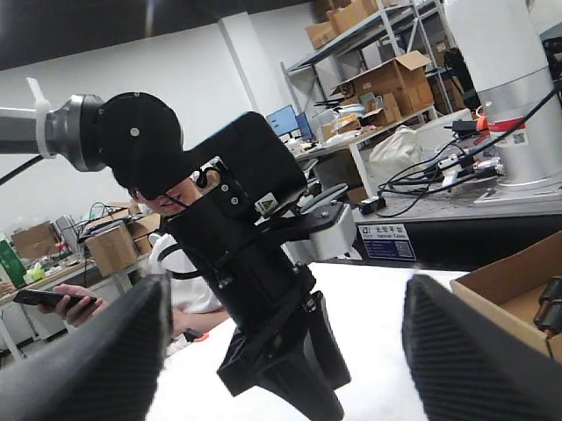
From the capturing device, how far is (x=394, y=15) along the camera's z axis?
3717 mm

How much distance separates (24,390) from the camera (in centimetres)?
6.6

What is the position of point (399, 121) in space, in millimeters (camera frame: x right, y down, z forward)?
(930, -572, 3509)

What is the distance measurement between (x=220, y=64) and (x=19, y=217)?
2.29 m

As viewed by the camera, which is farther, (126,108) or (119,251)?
(119,251)

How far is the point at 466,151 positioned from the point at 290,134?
384.9cm

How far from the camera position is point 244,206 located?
0.942 ft

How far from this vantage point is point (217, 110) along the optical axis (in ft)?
14.17

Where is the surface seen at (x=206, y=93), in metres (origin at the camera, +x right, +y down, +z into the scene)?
(-0.789, -0.977, 4.274)

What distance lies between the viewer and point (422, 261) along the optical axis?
28.36 inches

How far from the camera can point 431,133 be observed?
11.020ft

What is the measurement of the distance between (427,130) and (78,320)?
121.71 inches

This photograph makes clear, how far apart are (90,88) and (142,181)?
3923mm

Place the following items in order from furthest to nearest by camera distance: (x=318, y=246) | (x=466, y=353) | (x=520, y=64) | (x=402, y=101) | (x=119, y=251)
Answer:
(x=402, y=101)
(x=119, y=251)
(x=520, y=64)
(x=318, y=246)
(x=466, y=353)

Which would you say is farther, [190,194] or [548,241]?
[548,241]

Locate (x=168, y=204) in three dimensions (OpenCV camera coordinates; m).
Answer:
(-0.081, 0.009, 0.295)

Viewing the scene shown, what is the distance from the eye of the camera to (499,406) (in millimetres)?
73

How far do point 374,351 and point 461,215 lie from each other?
259 millimetres

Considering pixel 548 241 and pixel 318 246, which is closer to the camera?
pixel 318 246

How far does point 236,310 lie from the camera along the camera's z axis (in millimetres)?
294

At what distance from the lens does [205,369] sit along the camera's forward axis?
60.2 cm

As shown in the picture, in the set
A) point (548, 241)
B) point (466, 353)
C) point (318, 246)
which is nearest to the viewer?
point (466, 353)
